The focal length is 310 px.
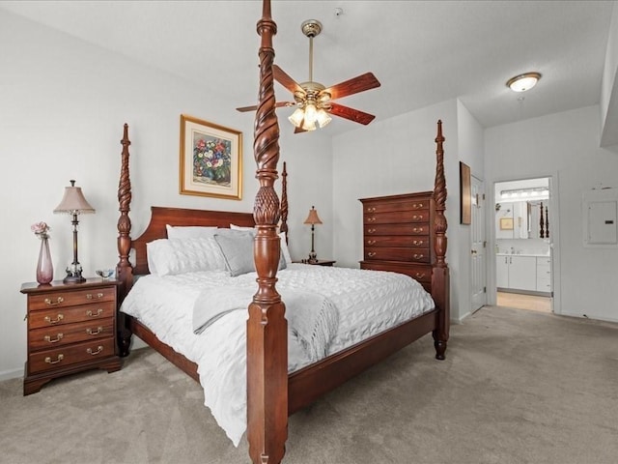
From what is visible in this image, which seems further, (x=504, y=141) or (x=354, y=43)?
(x=504, y=141)

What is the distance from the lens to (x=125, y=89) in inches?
121

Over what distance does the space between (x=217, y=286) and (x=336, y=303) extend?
2.66 feet

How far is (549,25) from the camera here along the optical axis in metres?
2.62

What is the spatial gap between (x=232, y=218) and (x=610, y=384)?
12.4 ft

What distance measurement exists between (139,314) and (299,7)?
2701 mm

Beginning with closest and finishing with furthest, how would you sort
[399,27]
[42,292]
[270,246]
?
[270,246] < [42,292] < [399,27]

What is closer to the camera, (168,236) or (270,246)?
(270,246)

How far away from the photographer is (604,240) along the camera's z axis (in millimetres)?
4148

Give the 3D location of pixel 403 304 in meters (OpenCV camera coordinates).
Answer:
(0.74, 0.56, 2.43)

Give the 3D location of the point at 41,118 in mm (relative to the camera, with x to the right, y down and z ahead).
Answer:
(-2246, -951, 2604)

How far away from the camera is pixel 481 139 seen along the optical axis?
5.01m

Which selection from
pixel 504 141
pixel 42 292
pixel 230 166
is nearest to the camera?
pixel 42 292

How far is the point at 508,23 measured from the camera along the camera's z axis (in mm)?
2596

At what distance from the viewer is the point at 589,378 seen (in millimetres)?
2455

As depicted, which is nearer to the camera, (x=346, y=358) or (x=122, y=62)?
(x=346, y=358)

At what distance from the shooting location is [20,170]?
250 centimetres

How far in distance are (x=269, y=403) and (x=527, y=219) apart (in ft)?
23.6

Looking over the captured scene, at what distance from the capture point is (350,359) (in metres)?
1.82

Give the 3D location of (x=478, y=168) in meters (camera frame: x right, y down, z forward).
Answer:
(2.67, -1.00, 4.89)

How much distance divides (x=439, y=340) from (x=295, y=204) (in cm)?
278

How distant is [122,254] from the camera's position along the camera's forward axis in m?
2.89

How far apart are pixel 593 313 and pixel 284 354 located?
4.93 m
